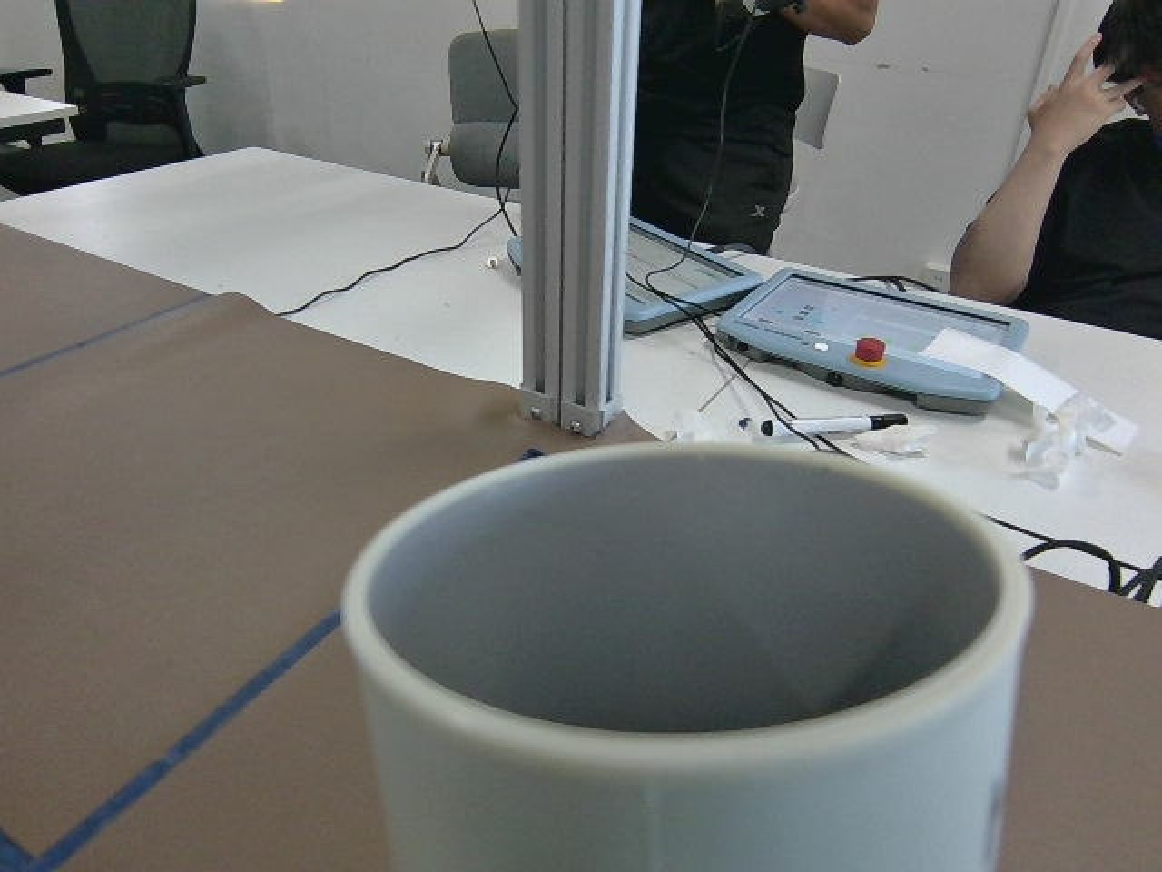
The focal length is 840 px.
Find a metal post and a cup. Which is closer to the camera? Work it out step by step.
Metal post: pixel (578, 200), depth ≈ 49.1 cm
Cup: pixel (690, 656), depth ≈ 12.4 cm
Comparison: 12.4 < 49.1
Closer: cup
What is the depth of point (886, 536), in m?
0.106
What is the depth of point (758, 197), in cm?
144.9
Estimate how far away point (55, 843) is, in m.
0.319
